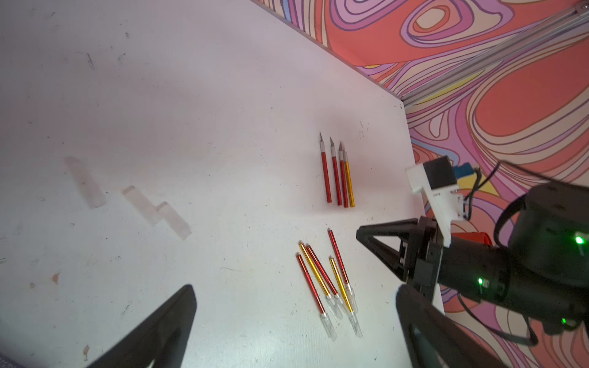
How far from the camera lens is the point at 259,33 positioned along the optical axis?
1.226 ft

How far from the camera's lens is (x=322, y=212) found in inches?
14.93

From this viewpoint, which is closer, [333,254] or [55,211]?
[55,211]

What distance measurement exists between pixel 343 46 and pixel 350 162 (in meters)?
0.305

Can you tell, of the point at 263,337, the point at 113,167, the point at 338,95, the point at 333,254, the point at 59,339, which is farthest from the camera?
the point at 338,95

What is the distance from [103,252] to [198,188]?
0.102 metres

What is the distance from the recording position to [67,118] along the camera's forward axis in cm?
19.3

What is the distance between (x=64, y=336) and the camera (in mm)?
166

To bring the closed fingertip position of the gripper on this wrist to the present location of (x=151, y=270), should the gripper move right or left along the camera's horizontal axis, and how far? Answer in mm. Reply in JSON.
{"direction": "left", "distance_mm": 147}

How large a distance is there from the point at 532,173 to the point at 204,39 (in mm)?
800

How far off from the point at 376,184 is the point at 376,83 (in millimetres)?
362

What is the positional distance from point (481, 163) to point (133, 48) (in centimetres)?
83.9

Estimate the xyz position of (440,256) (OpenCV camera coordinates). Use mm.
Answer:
(161, 78, 228)

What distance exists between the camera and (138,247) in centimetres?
20.7

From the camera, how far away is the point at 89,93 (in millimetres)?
208

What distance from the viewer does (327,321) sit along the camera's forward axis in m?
0.326

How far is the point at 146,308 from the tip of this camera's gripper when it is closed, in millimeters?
191

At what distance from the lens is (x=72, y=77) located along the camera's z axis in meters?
0.202

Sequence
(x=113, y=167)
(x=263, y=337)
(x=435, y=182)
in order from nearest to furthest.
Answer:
(x=113, y=167), (x=435, y=182), (x=263, y=337)

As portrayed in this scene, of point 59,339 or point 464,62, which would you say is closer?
point 59,339

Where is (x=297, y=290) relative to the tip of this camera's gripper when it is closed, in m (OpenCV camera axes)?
(0.003, 0.105, 0.216)

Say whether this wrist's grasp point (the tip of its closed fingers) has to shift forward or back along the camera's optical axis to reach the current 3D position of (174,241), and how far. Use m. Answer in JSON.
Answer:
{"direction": "forward", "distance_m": 0.131}

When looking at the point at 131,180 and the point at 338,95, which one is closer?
the point at 131,180

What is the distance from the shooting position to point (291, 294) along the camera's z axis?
0.995 feet

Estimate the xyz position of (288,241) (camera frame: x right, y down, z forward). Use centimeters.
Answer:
(-1.1, 8.8, 32.0)

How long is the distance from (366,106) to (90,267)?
0.605 meters

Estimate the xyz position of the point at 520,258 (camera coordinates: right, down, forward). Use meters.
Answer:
(0.225, 0.072, 0.205)
